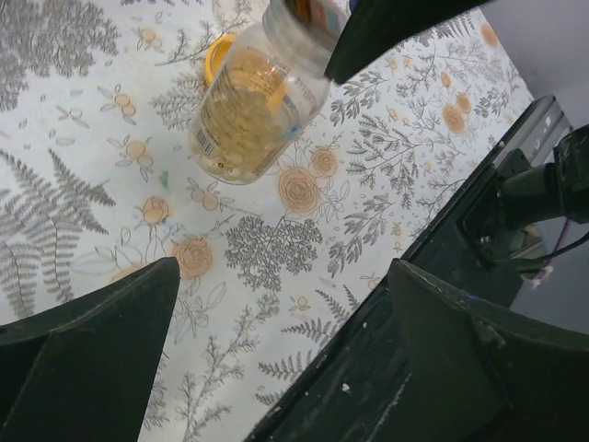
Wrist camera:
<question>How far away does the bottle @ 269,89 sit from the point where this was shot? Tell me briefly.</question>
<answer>15.1 cm from the camera.</answer>
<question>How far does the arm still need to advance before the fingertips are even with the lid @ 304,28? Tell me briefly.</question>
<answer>5.9 cm more.</answer>
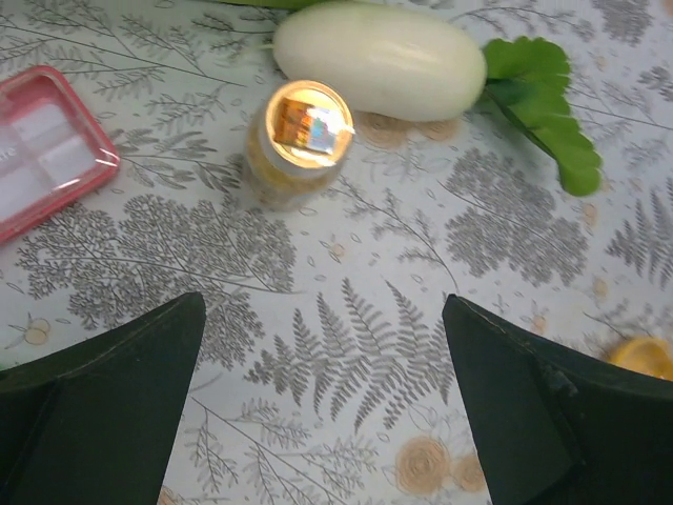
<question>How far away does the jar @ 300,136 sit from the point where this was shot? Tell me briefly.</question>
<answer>16.7 cm from the camera.</answer>
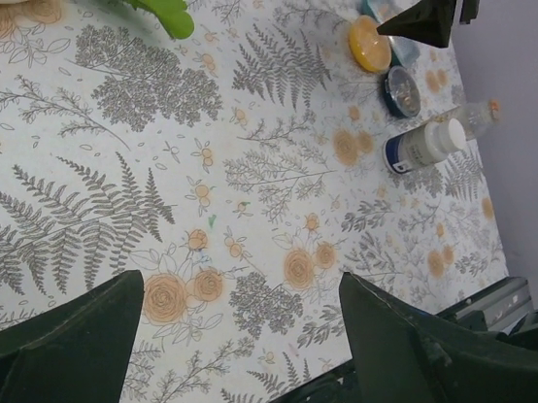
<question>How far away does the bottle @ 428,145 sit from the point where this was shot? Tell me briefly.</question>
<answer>45.0 cm from the camera.</answer>
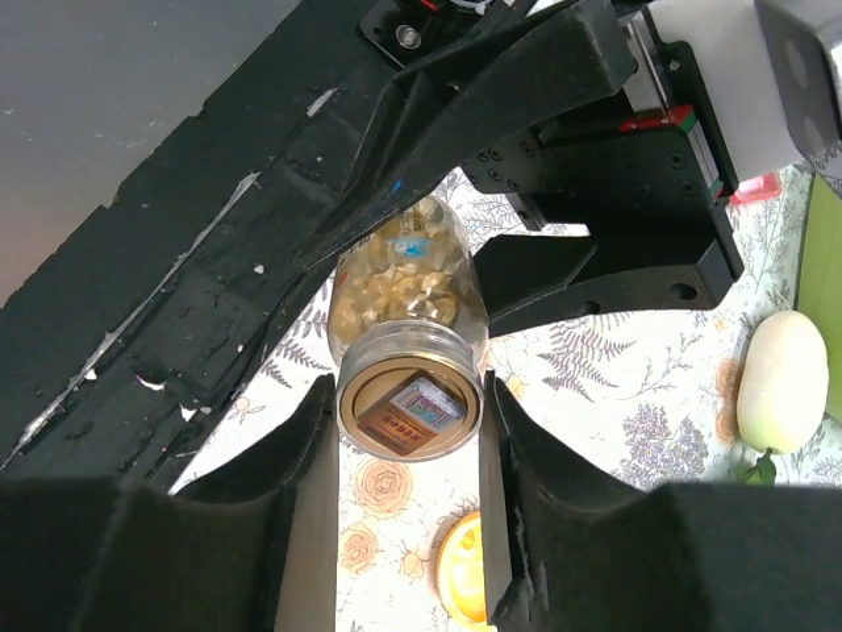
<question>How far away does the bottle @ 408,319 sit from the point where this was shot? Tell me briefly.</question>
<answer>13.7 cm from the camera.</answer>
